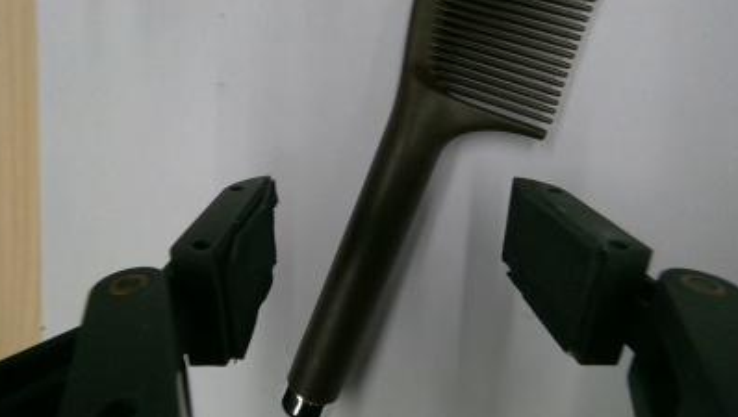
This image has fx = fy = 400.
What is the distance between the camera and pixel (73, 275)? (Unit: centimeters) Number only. 19.3
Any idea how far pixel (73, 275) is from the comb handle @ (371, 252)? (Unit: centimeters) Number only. 16.2
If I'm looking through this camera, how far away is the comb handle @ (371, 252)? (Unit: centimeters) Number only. 12.5
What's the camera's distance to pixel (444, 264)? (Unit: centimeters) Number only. 13.1
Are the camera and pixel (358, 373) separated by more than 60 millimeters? yes
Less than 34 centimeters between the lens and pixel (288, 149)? yes
